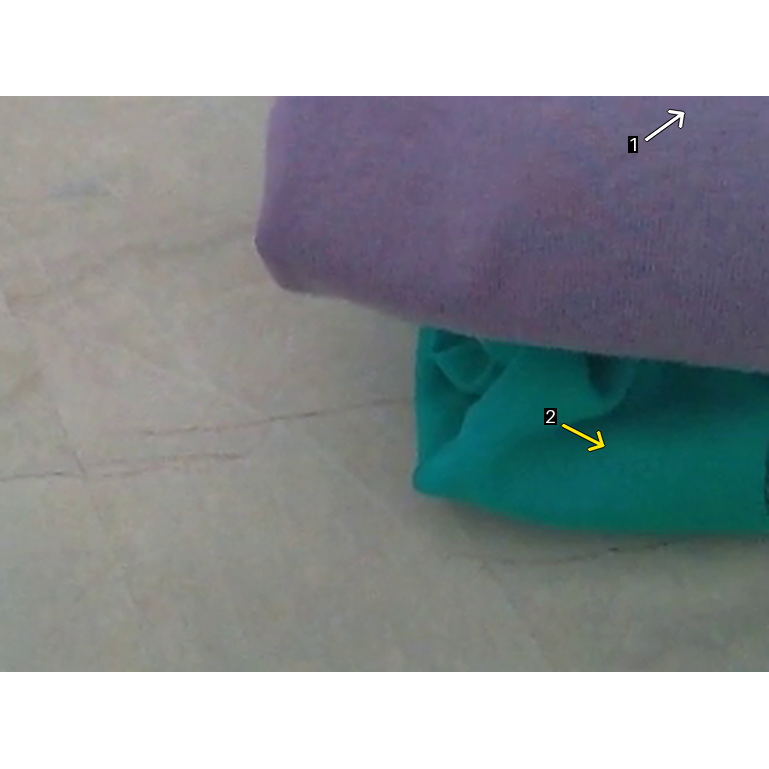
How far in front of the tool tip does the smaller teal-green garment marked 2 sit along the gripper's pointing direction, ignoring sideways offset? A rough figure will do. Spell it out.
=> Two inches.
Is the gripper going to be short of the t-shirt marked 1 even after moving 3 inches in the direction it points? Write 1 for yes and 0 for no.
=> 0
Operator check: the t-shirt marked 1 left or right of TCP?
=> Right.
